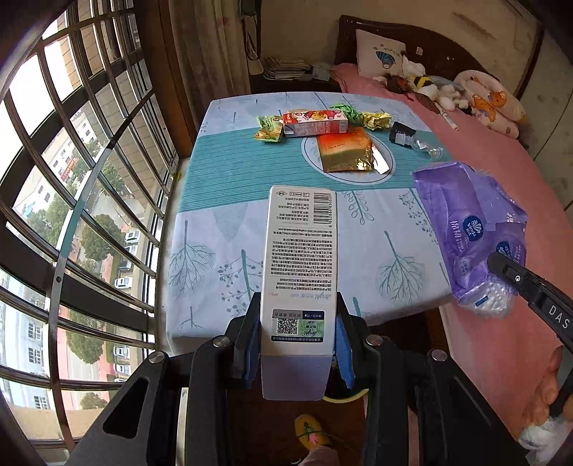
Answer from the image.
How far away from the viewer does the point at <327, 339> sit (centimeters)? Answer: ~9.5 centimeters
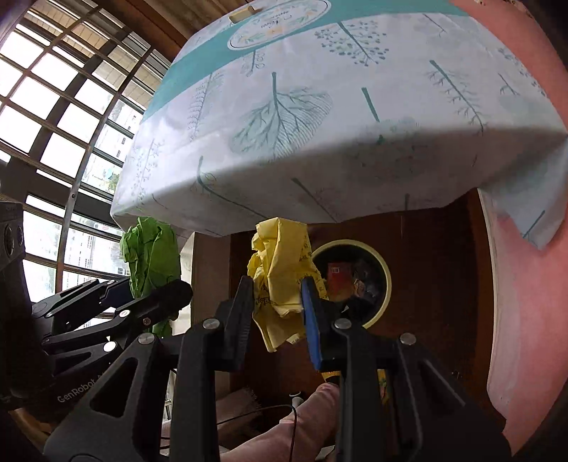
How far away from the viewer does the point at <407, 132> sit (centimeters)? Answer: ~13.2 centimeters
